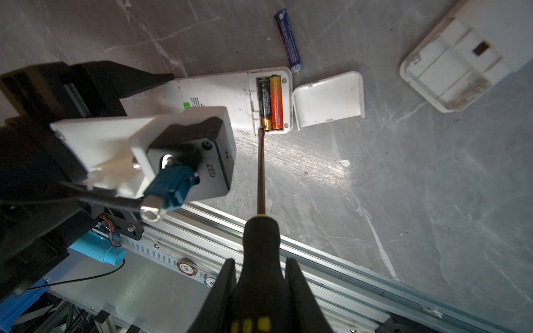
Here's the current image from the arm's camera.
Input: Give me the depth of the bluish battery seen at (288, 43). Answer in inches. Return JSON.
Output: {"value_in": 6.0}
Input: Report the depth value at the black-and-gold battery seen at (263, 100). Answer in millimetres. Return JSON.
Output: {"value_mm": 169}
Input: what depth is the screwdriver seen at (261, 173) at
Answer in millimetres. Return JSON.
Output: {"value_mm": 140}
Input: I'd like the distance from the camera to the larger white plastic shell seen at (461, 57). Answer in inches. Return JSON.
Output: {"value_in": 4.9}
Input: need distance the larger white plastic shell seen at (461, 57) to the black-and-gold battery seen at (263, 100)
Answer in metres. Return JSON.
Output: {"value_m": 0.140}
